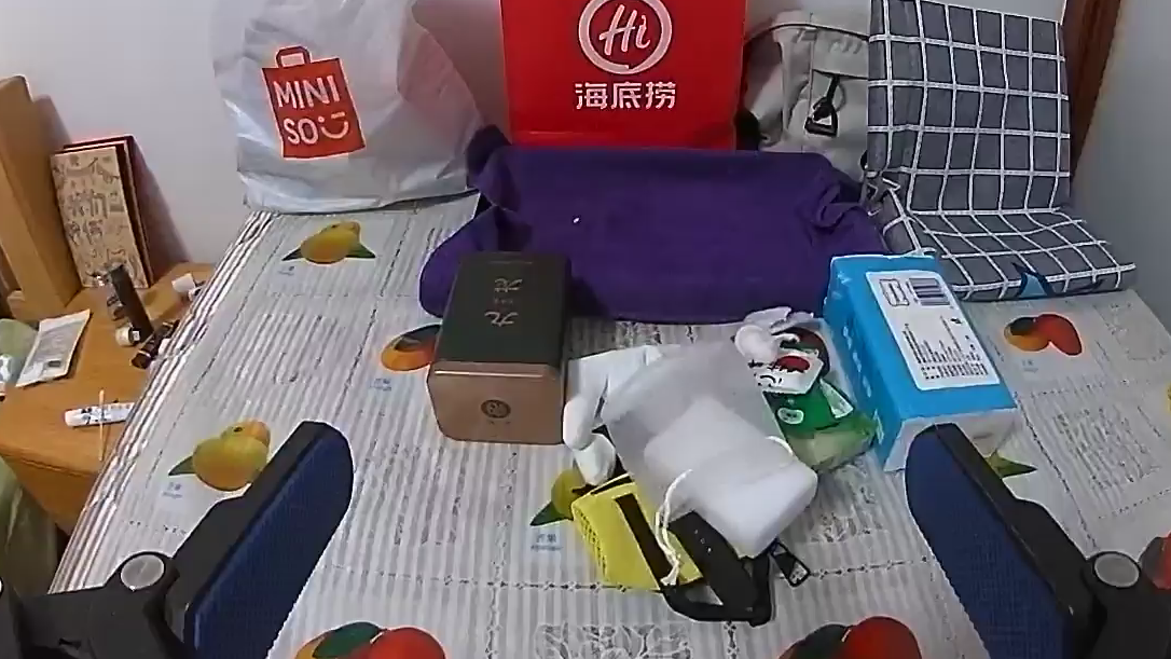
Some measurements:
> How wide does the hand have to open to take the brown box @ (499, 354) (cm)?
around 8 cm
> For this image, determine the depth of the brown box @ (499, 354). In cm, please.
around 38 cm
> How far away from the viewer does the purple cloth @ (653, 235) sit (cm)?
around 59 cm
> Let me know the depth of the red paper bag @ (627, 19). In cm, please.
around 58 cm
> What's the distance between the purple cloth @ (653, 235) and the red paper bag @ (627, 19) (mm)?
around 199 mm
